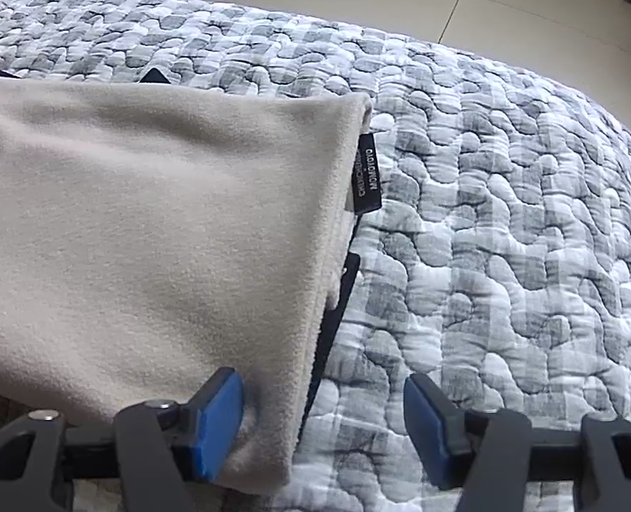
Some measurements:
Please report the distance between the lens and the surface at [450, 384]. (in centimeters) Maybe 19.6 cm.
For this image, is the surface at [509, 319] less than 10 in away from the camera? yes
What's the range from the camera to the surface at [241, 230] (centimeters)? 19.8 cm or so.
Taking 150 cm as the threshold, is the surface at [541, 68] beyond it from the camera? no
